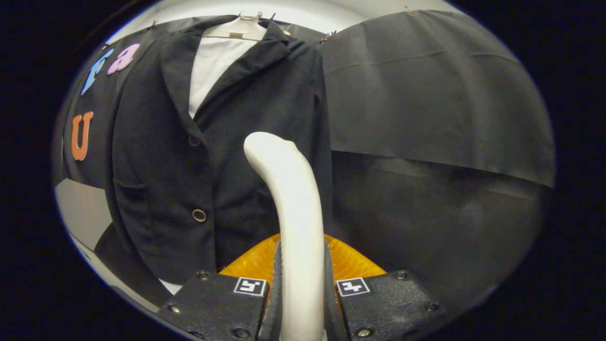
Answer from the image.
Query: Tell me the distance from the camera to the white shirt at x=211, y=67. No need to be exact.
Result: 20 cm
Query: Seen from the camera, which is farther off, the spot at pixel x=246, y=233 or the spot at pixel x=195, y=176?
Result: the spot at pixel x=246, y=233
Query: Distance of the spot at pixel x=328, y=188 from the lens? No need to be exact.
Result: 34 cm
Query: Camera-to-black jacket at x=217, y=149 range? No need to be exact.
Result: 22 cm
